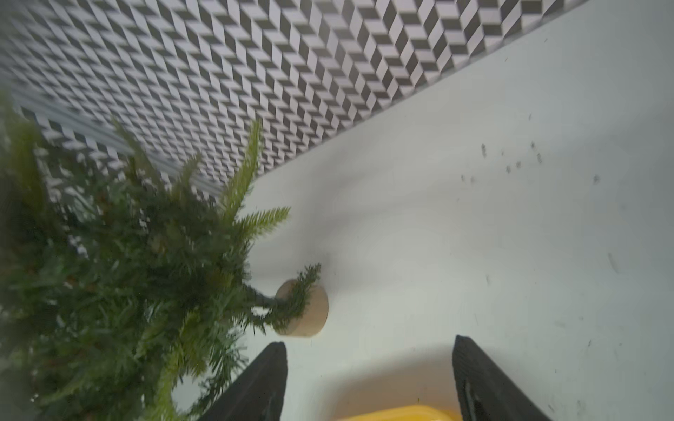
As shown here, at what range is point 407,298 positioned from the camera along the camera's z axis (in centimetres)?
28.2

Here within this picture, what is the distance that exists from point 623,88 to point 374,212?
0.295 metres

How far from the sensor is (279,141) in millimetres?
575

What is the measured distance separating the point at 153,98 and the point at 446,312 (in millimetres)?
687

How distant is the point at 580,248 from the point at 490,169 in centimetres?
11.5

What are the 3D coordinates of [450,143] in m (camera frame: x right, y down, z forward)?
(0.150, -0.096, 0.335)

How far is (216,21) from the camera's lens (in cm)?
37.9

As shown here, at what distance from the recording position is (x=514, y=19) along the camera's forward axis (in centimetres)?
32.9

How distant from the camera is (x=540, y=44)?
319 mm

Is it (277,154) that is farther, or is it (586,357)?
(277,154)

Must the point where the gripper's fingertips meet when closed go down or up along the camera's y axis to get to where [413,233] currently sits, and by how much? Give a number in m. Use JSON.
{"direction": "up", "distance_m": 0.028}

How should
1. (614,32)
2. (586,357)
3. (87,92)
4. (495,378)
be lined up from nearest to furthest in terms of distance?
(495,378) < (586,357) < (614,32) < (87,92)

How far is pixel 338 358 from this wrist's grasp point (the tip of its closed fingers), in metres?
0.241

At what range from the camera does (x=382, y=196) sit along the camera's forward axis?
367mm

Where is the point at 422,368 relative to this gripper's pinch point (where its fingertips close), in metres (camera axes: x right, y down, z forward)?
(0.076, 0.097, 0.151)

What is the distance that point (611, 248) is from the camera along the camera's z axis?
20.0cm

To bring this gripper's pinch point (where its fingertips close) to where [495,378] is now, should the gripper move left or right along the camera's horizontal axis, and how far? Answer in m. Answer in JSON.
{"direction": "right", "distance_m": 0.039}

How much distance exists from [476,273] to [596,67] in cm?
25.8

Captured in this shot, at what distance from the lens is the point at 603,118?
0.792 ft

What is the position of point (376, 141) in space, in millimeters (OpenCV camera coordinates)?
(58, -126, 430)

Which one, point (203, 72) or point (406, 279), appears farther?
point (203, 72)

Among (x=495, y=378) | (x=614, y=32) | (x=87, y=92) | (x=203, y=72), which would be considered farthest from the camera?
(x=87, y=92)

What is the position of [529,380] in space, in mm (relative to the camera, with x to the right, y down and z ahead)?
(155, 129, 198)

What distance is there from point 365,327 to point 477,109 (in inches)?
12.51

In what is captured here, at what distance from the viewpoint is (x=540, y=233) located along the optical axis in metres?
0.233

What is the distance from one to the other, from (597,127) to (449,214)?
0.163m

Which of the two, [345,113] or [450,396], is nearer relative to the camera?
[450,396]
